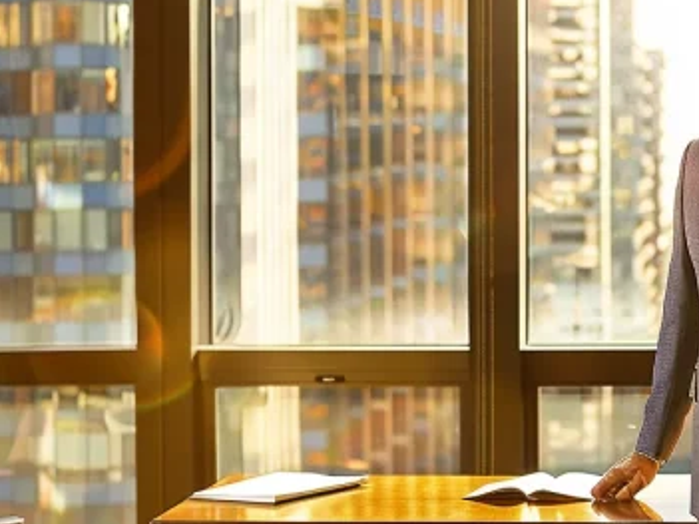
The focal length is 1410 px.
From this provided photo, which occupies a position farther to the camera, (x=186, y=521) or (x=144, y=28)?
(x=144, y=28)

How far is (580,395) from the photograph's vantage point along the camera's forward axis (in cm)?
390

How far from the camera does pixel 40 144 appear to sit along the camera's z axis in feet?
13.6

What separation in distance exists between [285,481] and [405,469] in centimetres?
99

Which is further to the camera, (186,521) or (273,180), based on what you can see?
(273,180)

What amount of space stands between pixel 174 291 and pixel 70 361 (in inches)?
14.4

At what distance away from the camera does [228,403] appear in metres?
4.09

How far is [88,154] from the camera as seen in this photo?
4.12m

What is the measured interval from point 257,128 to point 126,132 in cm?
36

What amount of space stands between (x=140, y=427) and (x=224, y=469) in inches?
10.2

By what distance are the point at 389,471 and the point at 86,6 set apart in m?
1.55

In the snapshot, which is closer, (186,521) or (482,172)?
(186,521)

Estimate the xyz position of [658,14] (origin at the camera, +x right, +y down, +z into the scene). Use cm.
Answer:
(85, -69, 384)

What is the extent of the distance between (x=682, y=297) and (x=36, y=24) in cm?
226

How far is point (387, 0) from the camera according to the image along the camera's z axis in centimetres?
397

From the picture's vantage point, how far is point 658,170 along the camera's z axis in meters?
3.84

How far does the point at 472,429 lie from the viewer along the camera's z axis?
12.8 feet

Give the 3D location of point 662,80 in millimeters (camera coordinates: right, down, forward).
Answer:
(864, -504, 3836)

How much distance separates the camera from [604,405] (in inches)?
153

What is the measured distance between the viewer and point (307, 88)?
4020 mm

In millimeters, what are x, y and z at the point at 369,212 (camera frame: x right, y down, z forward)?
(59, -140, 3999)
